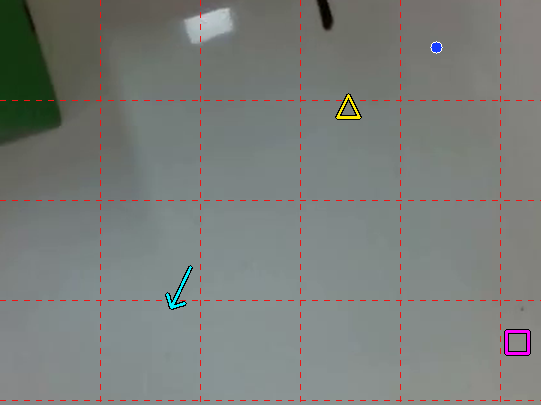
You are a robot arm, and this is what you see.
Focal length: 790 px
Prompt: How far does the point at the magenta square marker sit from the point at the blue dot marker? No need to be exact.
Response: I get 5 centimeters.

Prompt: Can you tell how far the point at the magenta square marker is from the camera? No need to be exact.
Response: I'd estimate 14 centimeters.

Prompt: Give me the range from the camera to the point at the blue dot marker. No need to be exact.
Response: It's roughly 14 centimeters from the lens.

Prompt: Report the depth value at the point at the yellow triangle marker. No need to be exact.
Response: Around 14 centimeters.

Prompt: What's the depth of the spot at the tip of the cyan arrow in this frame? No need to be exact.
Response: Roughly 16 centimeters from the viewpoint.

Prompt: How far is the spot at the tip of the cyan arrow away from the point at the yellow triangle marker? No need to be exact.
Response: About 5 centimeters, straight-line.

